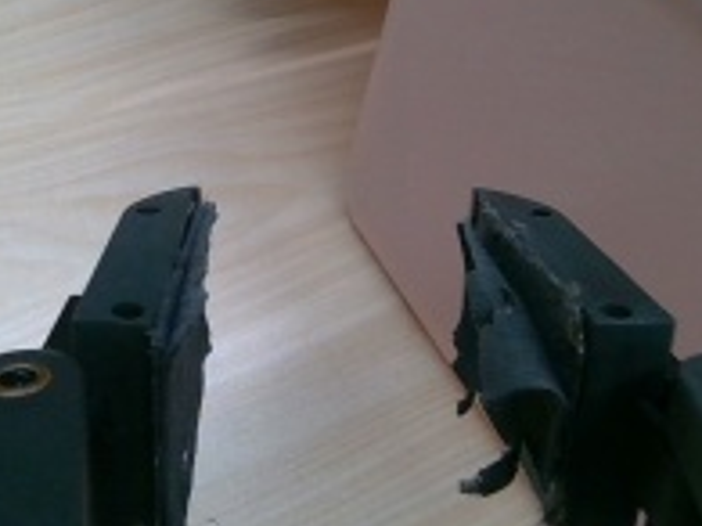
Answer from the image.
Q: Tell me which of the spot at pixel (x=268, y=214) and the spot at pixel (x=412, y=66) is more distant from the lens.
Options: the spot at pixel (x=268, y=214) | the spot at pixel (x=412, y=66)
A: the spot at pixel (x=268, y=214)
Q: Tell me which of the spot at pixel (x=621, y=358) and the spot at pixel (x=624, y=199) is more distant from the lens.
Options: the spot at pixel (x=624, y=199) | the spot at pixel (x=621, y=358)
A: the spot at pixel (x=624, y=199)
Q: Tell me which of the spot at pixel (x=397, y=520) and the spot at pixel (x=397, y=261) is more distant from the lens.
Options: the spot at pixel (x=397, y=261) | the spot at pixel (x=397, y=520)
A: the spot at pixel (x=397, y=261)
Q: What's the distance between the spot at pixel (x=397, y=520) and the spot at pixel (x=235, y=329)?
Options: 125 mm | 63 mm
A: 63 mm
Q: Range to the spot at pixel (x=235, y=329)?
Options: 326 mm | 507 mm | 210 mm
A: 210 mm
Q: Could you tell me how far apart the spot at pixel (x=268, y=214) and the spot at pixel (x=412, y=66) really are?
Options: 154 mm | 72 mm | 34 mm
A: 72 mm
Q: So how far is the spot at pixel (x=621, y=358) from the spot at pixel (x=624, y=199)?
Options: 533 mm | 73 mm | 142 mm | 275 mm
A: 73 mm
